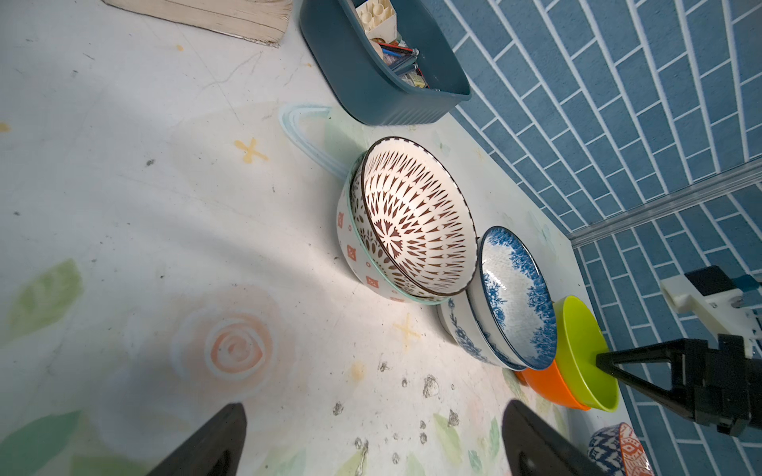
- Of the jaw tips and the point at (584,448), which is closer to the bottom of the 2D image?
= the point at (584,448)
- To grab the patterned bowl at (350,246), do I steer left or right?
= left
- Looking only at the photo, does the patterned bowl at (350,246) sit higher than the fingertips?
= yes
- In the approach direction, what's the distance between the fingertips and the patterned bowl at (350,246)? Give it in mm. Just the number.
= 95
